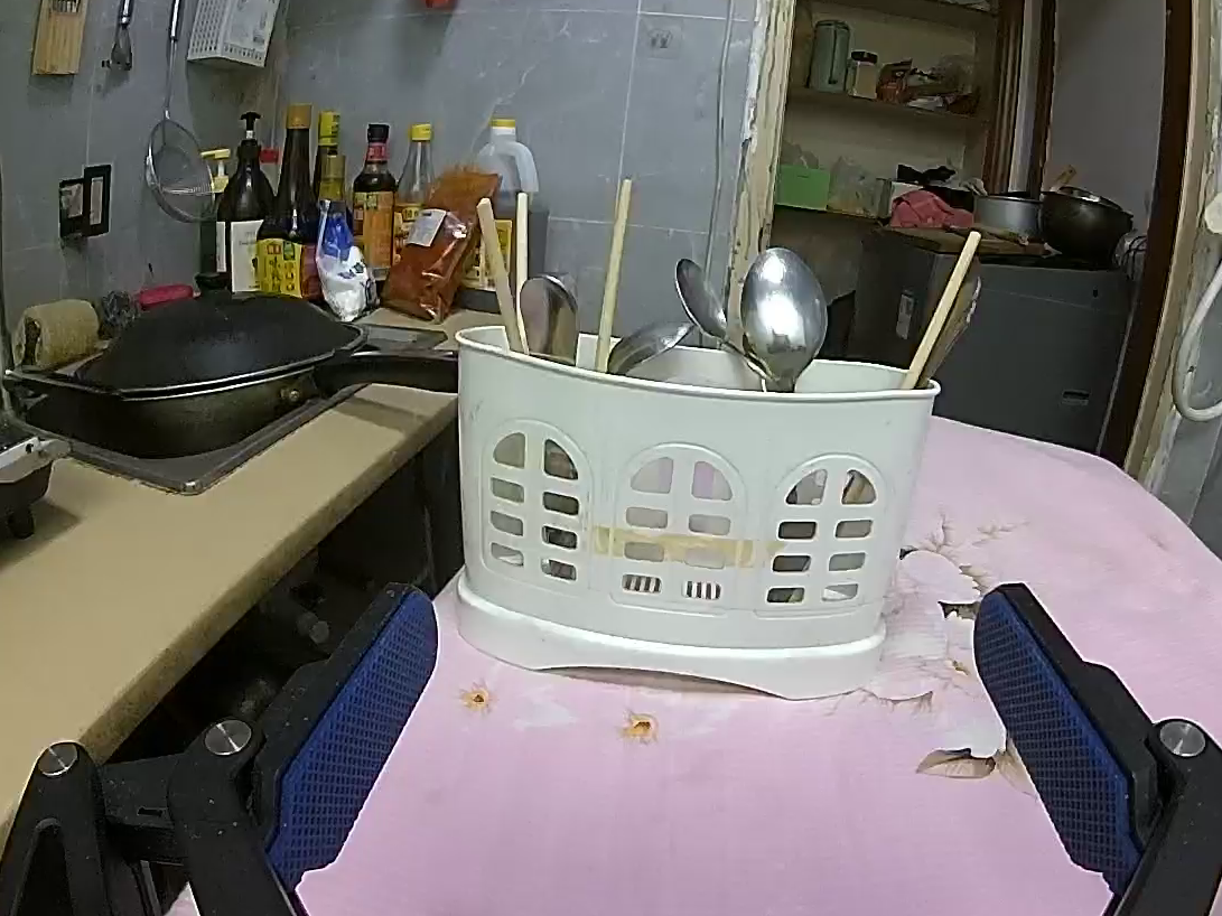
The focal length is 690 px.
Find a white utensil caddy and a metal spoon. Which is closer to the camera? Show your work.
White utensil caddy: at (684, 522), depth ~ 24.1 cm
Metal spoon: at (784, 299), depth ~ 29.1 cm
Compare the depths: 24.1 < 29.1
Answer: white utensil caddy
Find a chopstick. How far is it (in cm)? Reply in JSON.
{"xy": [933, 329], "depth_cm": 26.6}
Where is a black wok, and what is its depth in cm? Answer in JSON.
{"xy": [193, 375], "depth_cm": 44.0}
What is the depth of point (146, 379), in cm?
42.2
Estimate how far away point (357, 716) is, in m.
0.078
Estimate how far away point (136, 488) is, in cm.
32.2
